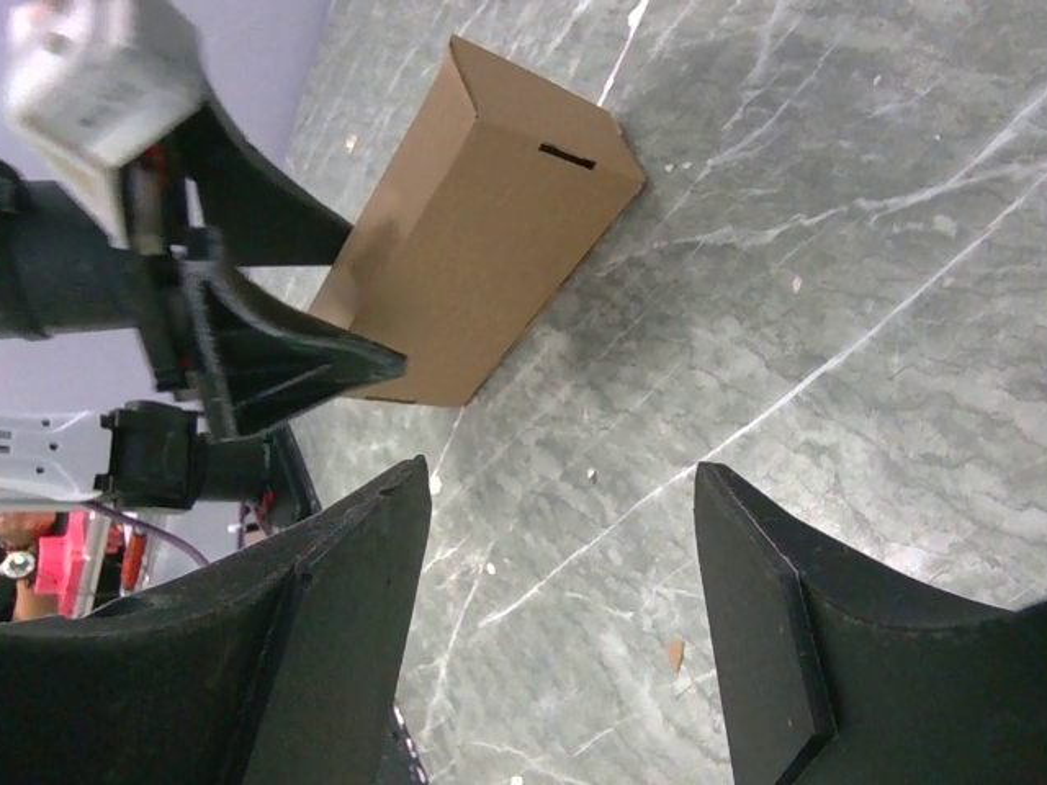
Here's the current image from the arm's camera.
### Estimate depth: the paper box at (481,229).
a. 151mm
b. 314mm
b

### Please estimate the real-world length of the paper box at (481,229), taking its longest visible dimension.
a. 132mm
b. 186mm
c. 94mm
b

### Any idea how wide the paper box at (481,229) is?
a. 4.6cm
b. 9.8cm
b

